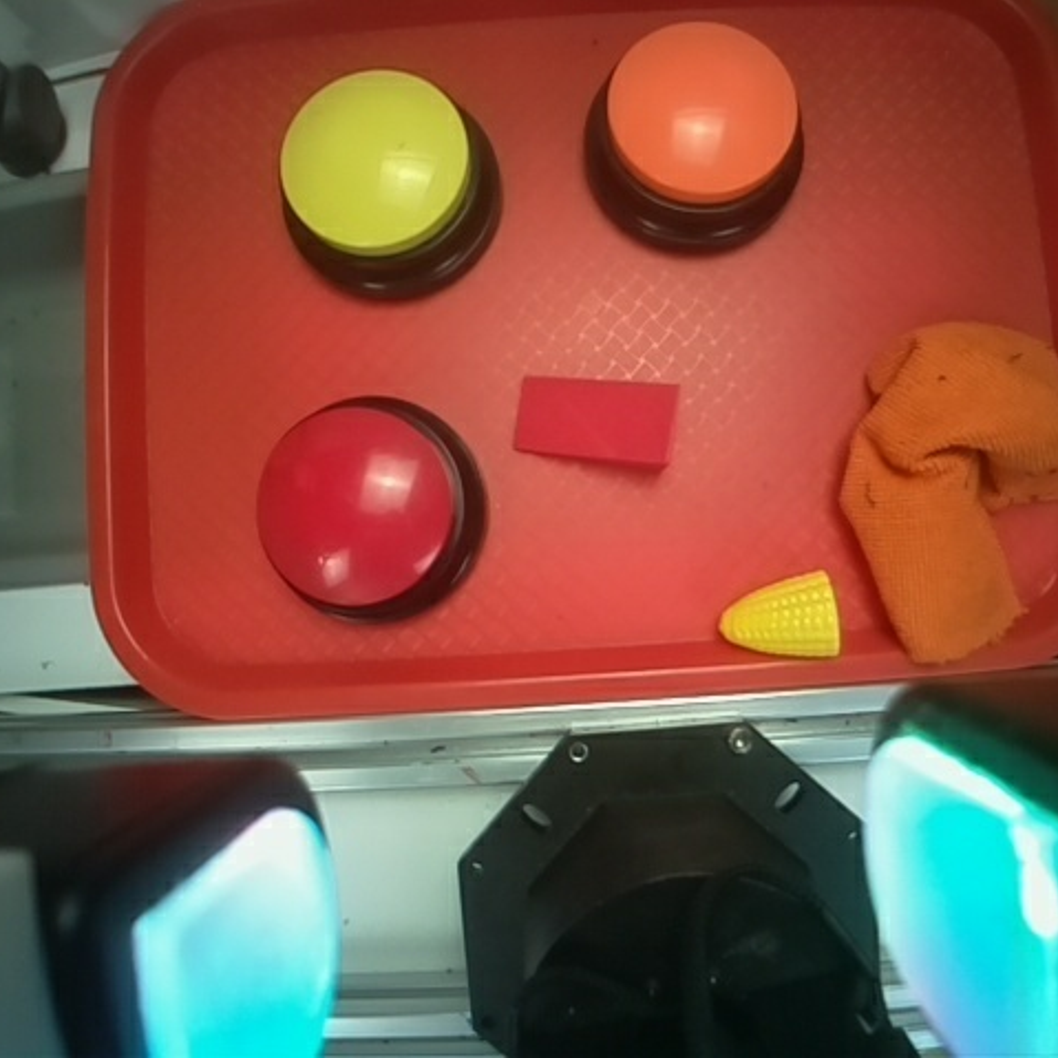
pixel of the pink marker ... no pink marker visible
camera range to the crumpled orange cloth at x=950, y=473 ... 27 centimetres
depth reading for the yellow button at x=378, y=164 ... 26 centimetres
